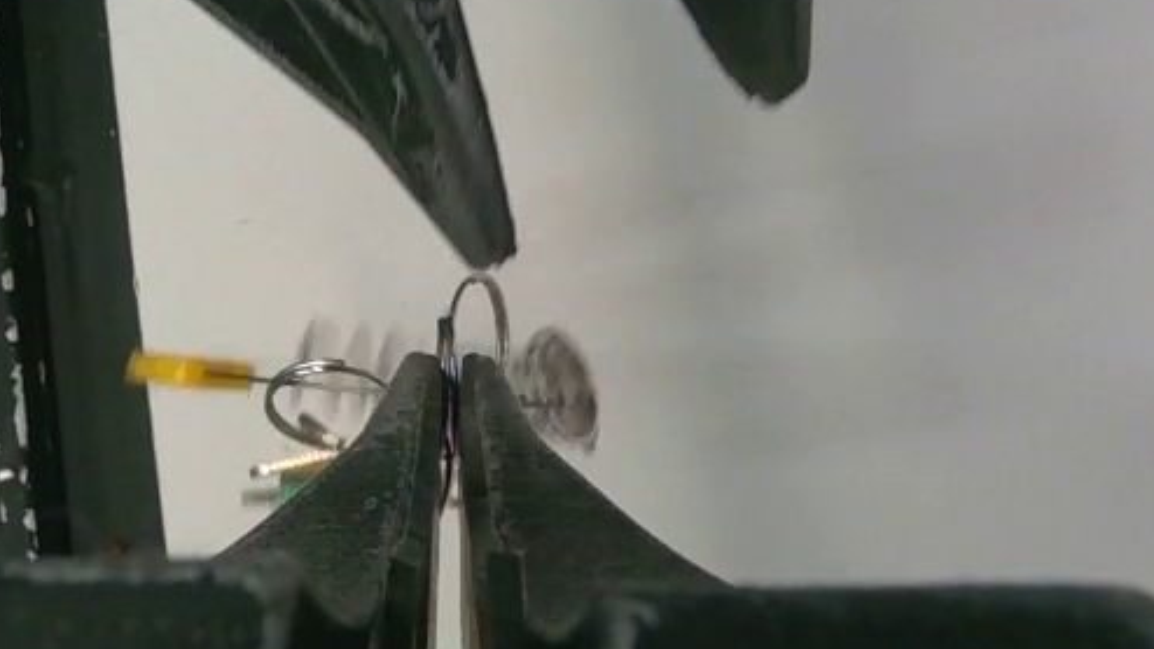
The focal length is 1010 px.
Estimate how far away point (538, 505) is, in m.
0.090
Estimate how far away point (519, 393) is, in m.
0.354
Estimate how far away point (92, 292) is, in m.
0.349
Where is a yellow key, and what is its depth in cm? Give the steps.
Position in the image: (174, 370)
Endpoints: (127, 366), (257, 378)
Span in pixels = √((257 - 127)² + (378 - 366)²) = 131 px
Physical span ≈ 4.4 cm
Depth = focal length · physical span / span in pixels = 1010 · 4.4 / 131 = 33.9 cm
